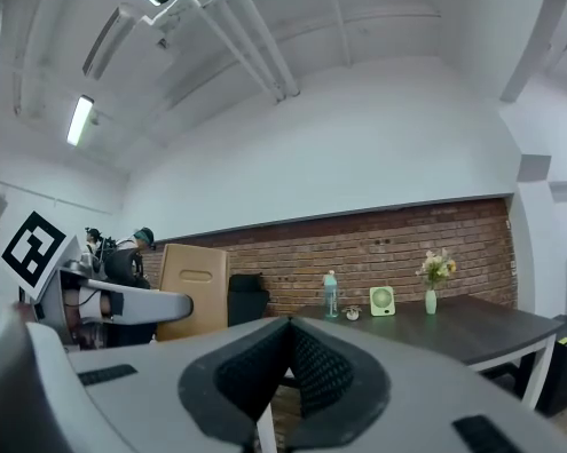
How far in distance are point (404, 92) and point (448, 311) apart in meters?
1.714

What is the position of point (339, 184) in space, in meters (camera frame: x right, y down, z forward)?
(0.402, -0.305, 1.194)

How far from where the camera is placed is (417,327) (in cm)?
55.1

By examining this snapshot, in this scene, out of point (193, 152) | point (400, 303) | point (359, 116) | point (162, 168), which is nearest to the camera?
point (400, 303)

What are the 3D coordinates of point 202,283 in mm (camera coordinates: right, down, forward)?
(-100, 68, 195)

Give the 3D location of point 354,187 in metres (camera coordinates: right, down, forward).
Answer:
(0.495, -0.282, 1.144)

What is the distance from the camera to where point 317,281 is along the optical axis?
4.084ft

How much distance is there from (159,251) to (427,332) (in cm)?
292.7

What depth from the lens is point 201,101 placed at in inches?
74.03

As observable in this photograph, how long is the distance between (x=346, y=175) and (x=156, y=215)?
2.499 meters

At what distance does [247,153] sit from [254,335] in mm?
1771

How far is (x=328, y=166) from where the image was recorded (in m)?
1.259

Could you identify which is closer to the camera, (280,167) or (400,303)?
(400,303)

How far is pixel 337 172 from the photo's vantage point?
4.000 ft

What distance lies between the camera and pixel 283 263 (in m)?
1.394

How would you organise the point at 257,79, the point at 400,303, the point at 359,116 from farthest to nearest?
the point at 257,79 > the point at 359,116 > the point at 400,303

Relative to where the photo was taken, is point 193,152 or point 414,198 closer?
point 414,198

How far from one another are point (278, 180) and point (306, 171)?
24.1 centimetres

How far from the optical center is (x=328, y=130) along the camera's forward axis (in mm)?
1324

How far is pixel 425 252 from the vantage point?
962 millimetres

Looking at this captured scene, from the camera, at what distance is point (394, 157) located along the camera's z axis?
3.467ft

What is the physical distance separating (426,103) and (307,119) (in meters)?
1.051

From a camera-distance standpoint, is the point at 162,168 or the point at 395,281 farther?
the point at 162,168
